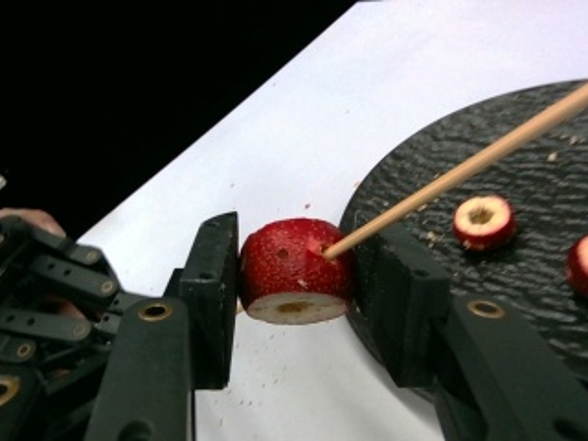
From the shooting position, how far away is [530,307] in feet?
0.612

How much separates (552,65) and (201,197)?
32.1 centimetres

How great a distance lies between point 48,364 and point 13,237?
0.219ft

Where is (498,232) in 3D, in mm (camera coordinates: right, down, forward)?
(100, 6, 202)

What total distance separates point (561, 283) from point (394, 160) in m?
0.126

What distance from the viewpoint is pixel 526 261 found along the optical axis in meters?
0.202

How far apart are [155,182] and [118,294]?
0.355m

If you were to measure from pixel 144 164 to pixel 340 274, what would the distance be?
1.053m

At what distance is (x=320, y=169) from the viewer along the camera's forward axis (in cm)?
34.9

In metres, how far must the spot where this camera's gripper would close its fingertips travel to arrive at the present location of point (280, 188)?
0.250

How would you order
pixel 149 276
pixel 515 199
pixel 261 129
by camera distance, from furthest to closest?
pixel 261 129 → pixel 149 276 → pixel 515 199

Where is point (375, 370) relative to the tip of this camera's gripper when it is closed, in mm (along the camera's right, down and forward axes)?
(41, 71, 98)

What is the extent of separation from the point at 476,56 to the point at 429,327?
1.134ft

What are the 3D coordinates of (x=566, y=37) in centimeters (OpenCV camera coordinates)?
(20.3, -13.6, 31.1)

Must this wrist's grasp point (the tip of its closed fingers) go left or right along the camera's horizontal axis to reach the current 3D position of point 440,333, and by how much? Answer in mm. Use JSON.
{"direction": "right", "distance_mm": 24}

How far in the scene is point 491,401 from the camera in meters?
0.053

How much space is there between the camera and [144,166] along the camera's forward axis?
1047 millimetres

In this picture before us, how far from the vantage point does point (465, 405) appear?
63mm

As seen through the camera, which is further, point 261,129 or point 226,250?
point 261,129

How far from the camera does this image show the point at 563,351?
0.167m

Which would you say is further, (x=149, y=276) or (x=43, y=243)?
(x=149, y=276)

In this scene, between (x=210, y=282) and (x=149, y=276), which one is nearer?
(x=210, y=282)

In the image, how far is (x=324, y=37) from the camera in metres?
0.542

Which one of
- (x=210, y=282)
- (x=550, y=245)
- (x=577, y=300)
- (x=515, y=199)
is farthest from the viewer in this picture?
(x=515, y=199)

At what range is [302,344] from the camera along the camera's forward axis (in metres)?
0.241

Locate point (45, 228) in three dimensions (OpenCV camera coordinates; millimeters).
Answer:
(-125, 4, 191)

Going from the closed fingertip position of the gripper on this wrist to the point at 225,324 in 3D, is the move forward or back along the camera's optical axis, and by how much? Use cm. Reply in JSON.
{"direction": "back", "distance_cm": 4.0}
